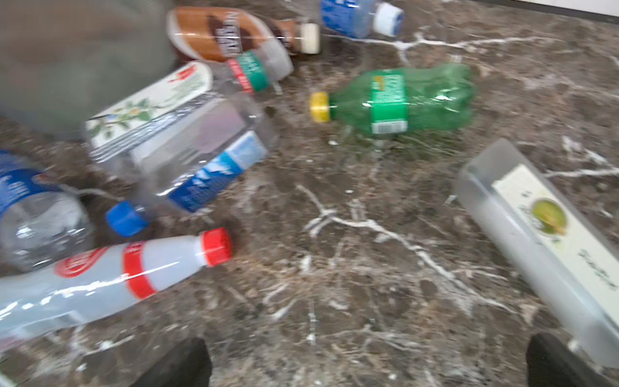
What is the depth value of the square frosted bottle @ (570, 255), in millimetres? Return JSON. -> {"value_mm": 213}
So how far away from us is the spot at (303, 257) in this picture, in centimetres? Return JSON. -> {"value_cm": 32.1}
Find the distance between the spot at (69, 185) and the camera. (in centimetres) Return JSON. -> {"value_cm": 41.0}
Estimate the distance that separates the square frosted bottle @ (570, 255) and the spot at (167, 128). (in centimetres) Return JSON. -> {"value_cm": 36.1}
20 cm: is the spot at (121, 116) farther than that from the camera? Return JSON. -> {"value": true}
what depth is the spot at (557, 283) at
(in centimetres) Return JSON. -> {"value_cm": 22.1}
